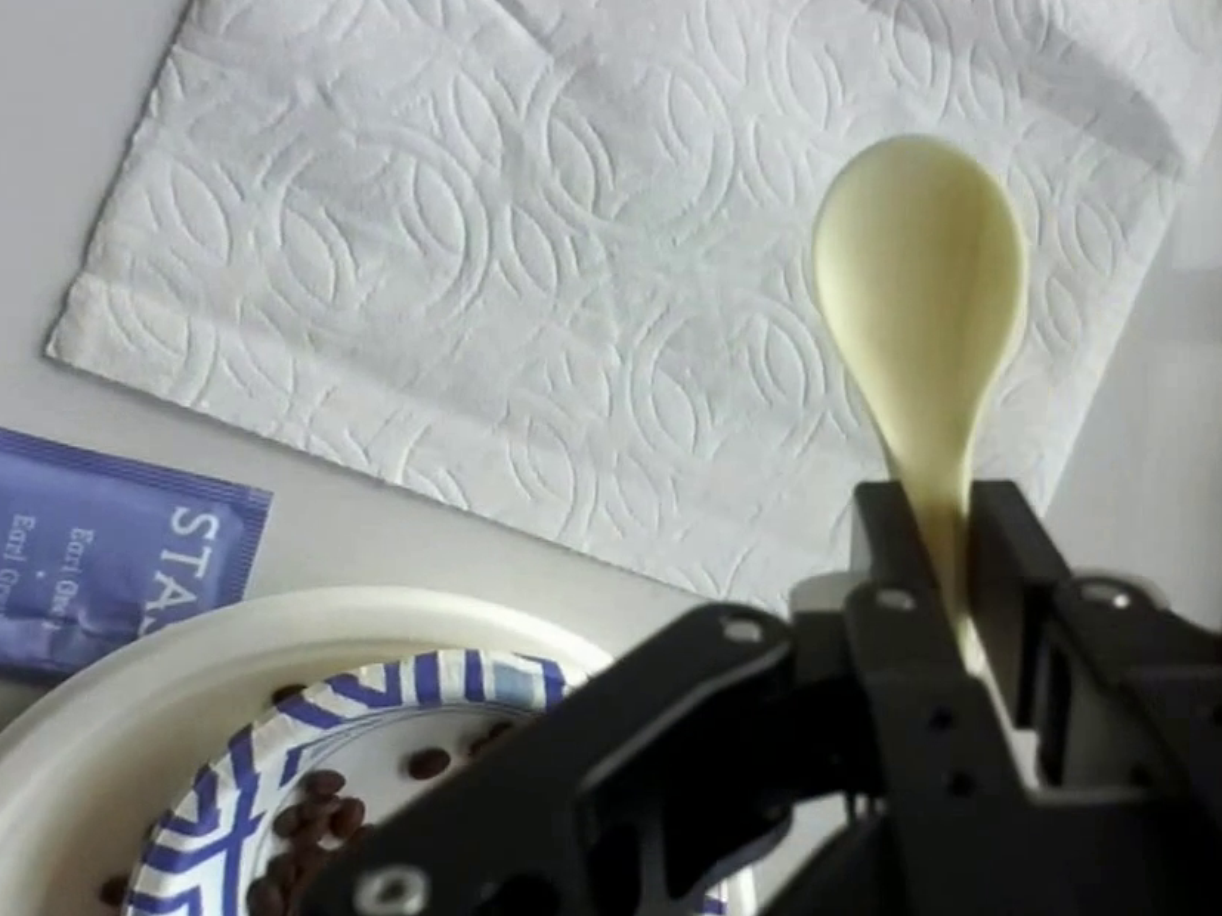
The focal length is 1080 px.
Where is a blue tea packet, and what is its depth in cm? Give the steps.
Location: (80, 545)
Opposite edges: (47, 676), (100, 453)
Size in pixels = sqrt((100 - 47)^2 + (676 - 453)^2) = 229 px
Actual size: about 5.8 cm
Depth = focal length * actual size / size in pixels = 1080 * 5.8 / 229 = 27.4 cm
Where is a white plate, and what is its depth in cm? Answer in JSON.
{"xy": [40, 819], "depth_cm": 27.0}
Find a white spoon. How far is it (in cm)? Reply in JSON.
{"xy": [921, 262], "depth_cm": 17.2}
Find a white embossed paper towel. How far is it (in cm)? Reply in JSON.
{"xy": [520, 99], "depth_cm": 29.0}
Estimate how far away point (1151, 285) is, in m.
0.357
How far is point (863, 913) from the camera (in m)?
0.083
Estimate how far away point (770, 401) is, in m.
0.323
